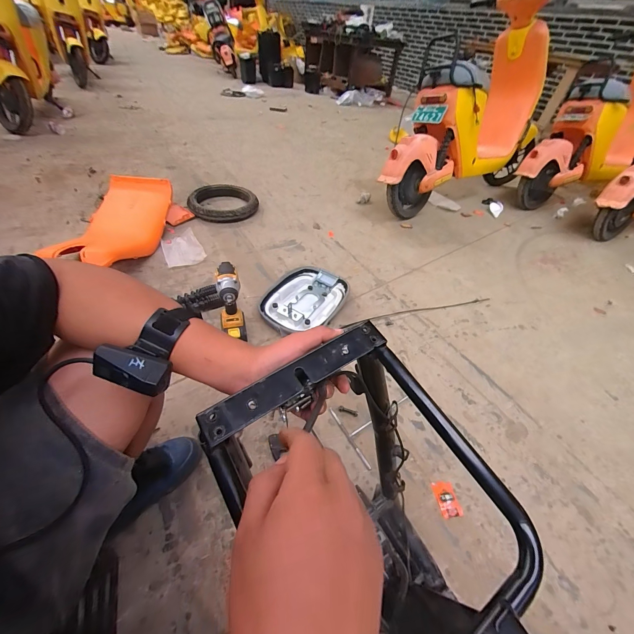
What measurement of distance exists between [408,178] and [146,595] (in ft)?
5.969

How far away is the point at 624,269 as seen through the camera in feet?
5.206

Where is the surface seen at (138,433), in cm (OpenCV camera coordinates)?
(-25.0, 16.4, 40.9)

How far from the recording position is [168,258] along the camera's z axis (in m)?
1.257

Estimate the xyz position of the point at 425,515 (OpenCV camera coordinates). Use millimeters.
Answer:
(251, 459, 673)

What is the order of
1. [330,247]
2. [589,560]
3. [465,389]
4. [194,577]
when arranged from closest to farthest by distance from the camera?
[194,577] < [589,560] < [465,389] < [330,247]

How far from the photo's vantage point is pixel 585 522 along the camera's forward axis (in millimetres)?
692

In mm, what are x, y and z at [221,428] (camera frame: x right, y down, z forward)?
(-87, 101, 265)

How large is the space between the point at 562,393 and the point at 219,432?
3.745ft

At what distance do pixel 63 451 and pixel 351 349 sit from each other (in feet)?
1.164

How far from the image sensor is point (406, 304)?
121.6 cm

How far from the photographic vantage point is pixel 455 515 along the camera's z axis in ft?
2.225

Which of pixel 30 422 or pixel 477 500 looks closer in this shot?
pixel 30 422

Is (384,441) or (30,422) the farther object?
(384,441)

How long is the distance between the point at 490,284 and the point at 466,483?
964 millimetres

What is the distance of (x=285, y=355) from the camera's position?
32.8 centimetres

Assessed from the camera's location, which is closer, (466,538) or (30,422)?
(30,422)

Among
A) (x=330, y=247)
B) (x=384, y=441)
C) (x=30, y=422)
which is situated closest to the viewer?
(x=30, y=422)

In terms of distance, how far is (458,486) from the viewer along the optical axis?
0.726m

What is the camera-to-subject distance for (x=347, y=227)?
5.407 ft

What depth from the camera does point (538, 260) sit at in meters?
1.556

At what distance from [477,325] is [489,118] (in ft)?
5.472

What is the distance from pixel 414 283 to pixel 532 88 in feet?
5.019
